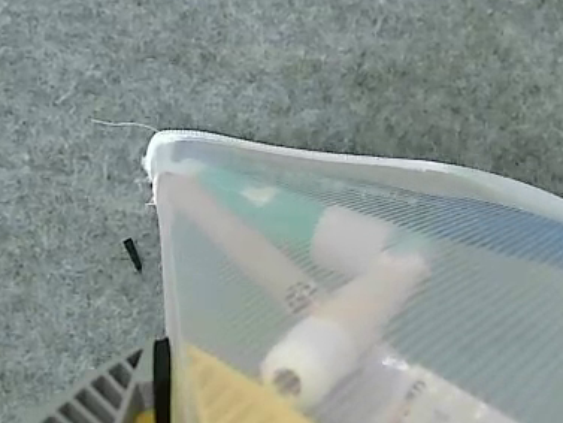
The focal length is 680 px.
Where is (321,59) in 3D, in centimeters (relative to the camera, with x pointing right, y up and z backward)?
(1.4, 5.5, -25.7)

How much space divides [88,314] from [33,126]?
0.224 feet

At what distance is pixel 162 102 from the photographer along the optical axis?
24.0 cm

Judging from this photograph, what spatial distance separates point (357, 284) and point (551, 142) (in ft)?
0.369

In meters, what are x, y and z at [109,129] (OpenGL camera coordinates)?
(-0.060, 0.029, -0.235)

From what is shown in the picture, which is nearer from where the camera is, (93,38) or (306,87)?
(93,38)

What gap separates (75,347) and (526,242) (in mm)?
170

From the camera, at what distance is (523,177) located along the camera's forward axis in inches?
11.01

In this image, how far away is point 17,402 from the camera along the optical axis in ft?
0.744

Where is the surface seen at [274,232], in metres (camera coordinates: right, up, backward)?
(-0.002, -0.007, -0.229)

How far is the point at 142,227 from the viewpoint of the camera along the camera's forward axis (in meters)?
0.240

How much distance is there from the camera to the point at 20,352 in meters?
0.227

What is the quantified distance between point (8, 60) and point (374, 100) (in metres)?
0.132

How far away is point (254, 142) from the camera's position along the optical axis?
0.811 feet

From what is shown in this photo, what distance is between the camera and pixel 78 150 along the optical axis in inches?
9.14

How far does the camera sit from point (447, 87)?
0.270m

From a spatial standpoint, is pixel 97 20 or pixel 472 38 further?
pixel 472 38

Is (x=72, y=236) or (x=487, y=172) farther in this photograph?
(x=487, y=172)

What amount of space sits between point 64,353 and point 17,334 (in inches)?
0.71

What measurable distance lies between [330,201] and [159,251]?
0.064 metres

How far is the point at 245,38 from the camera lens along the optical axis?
0.249m
